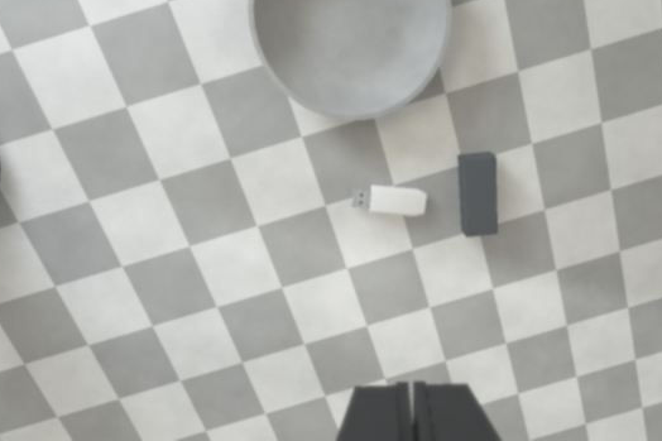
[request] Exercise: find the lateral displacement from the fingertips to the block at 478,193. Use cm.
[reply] About 5.9 cm right, I think.
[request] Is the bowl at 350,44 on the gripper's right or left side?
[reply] Looks like left.
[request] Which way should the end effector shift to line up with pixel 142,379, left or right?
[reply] That's left.
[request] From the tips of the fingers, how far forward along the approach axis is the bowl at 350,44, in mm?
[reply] 230 mm or so.
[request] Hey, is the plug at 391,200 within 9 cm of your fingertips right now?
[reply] no
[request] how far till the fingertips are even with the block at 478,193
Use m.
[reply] I'd say 0.221 m.
